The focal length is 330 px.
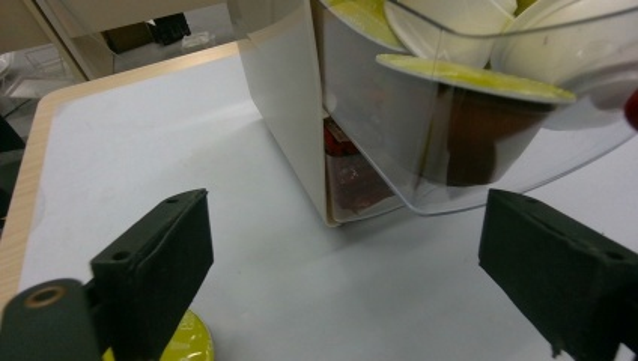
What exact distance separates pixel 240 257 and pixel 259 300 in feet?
0.107

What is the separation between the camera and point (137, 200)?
25.4cm

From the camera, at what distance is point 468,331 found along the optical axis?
0.573ft

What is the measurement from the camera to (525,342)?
169 millimetres

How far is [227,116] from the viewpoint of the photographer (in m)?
0.320

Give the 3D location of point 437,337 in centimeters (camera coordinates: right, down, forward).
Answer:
(6.4, 8.5, 17.4)

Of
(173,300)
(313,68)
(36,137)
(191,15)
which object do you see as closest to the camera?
(173,300)

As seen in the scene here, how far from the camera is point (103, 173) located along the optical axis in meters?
0.278

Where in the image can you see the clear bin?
(482, 113)

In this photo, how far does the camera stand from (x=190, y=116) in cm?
32.5

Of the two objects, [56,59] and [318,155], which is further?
[56,59]

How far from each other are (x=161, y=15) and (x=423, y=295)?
1603mm

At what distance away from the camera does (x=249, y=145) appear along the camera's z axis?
0.289 m

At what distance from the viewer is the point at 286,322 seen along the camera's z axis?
0.607 feet

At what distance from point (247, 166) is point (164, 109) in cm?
13.5

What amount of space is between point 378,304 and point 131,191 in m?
0.209

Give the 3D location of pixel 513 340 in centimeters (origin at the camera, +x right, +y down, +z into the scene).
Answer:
(10.3, 8.5, 17.0)

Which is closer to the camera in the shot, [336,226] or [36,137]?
[336,226]
